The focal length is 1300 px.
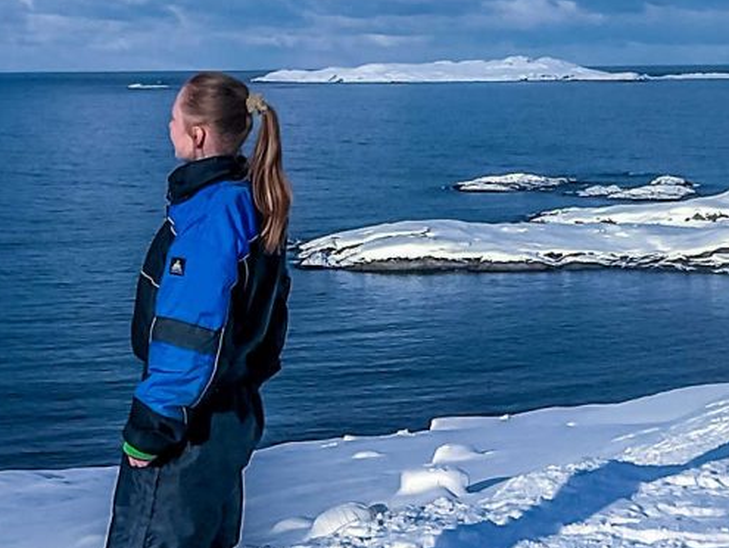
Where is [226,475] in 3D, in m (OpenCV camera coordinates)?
(-0.44, 0.64, 4.14)

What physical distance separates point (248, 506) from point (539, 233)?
124ft

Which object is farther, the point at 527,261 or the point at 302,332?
the point at 527,261

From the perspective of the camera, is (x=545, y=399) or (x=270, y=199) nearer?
(x=270, y=199)

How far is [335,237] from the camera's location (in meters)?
45.7

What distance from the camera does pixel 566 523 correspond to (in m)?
7.36

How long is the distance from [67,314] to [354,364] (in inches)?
359

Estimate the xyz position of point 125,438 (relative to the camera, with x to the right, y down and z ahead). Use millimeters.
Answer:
(-750, 518, 4039)

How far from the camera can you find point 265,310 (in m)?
4.12

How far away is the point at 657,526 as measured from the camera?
731 centimetres

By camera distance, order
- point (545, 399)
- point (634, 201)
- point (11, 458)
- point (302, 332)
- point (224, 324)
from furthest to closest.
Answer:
point (634, 201) > point (302, 332) > point (545, 399) > point (11, 458) > point (224, 324)

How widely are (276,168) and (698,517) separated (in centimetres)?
450

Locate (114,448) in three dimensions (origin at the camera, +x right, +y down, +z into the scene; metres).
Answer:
(-4.36, 3.05, 22.36)

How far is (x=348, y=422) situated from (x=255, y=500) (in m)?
13.8

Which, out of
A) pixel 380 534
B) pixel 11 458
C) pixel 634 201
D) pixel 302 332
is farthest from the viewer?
pixel 634 201

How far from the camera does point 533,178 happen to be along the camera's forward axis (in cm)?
6880

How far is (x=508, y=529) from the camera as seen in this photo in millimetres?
7205

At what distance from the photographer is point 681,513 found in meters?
7.65

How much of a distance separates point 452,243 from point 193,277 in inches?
1570

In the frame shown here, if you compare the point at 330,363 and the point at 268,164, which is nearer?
the point at 268,164

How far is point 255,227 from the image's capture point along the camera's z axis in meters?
3.93

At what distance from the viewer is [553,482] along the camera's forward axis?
27.5 feet

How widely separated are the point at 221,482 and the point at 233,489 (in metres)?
0.11
